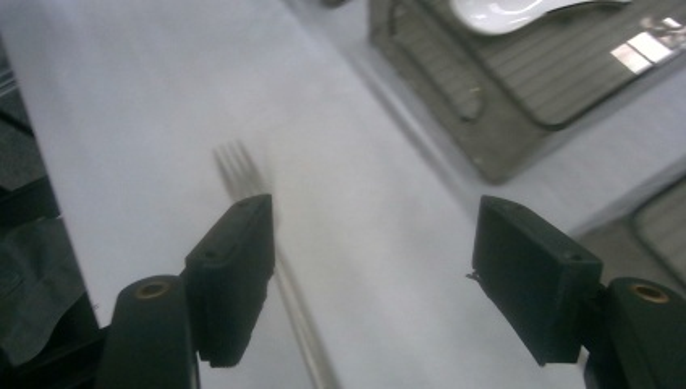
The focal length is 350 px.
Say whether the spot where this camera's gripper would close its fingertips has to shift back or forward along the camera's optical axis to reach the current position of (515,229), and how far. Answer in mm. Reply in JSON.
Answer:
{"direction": "back", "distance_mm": 31}

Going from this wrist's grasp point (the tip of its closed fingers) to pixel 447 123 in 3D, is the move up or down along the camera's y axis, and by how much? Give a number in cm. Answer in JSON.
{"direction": "up", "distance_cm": 5.5}

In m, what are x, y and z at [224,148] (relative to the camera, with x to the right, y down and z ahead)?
(-0.083, -0.033, 0.248)

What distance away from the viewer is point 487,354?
195 millimetres

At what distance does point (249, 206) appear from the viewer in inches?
3.70

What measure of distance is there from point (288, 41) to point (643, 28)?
25.8cm

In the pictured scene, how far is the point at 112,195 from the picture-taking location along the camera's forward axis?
0.797 feet

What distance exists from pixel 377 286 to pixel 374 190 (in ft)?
0.199

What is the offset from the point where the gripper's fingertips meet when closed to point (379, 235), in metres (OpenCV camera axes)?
(0.015, 0.017, 0.108)

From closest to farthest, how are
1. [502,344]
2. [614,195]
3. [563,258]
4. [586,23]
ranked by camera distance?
[563,258]
[502,344]
[614,195]
[586,23]

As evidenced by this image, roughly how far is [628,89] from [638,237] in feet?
0.229

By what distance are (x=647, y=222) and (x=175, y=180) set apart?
0.991 ft

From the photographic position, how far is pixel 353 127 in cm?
24.5

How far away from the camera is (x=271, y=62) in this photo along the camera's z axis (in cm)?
26.8

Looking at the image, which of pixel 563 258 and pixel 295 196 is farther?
pixel 295 196

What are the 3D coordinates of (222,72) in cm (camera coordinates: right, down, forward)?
(-9.1, -9.5, 26.8)

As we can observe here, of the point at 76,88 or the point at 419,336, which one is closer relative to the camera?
the point at 419,336

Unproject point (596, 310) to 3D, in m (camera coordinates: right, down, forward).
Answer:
(0.047, 0.021, 0.065)

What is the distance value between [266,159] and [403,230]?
0.105 metres

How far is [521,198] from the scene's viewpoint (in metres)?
0.221

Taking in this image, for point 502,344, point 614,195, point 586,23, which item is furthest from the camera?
point 586,23

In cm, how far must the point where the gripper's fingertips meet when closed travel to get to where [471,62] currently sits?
10.6

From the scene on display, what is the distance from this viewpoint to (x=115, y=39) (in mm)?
285

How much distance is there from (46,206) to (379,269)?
14.02 inches

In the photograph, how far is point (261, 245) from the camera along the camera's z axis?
0.090m

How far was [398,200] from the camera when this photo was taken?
8.92 inches

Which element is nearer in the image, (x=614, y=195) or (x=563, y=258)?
(x=563, y=258)
